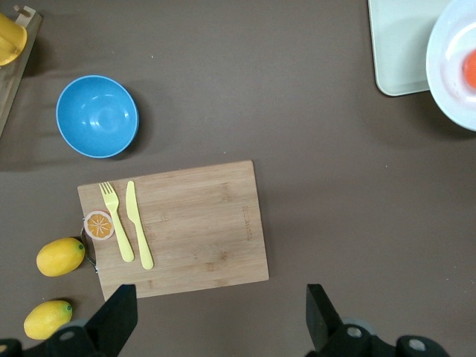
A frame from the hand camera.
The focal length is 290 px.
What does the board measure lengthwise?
0.339 meters.
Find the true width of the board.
0.238 meters.
